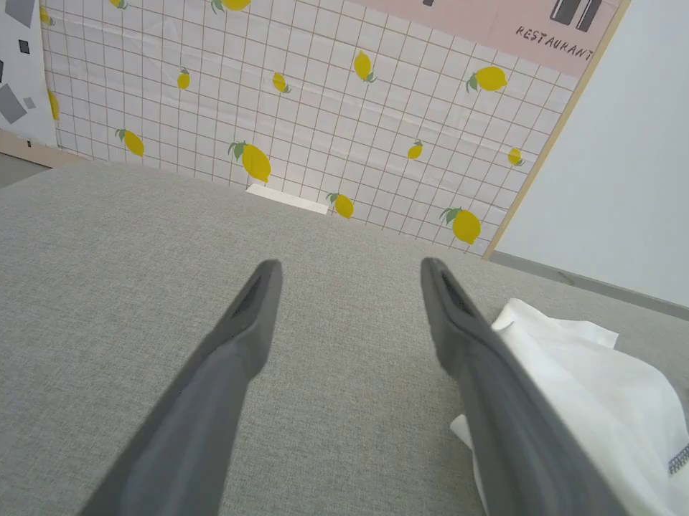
3D distance between point x=265, y=26 and point x=352, y=292: 0.720 meters
measured depth of point x=298, y=177: 0.923 meters
distance from camera to point x=265, y=26: 0.744 meters
range to point x=352, y=292: 0.309 meters
nearer to lens (point x=486, y=301 / point x=360, y=213): Point x=486, y=301
